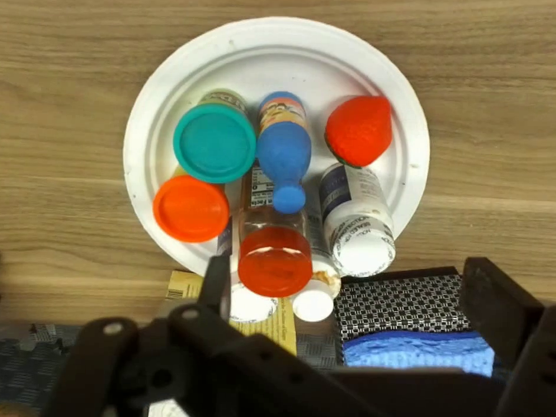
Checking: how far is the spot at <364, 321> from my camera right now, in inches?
13.7 in.
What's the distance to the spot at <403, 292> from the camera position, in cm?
36.7 cm.
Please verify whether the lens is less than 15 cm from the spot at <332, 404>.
Yep.
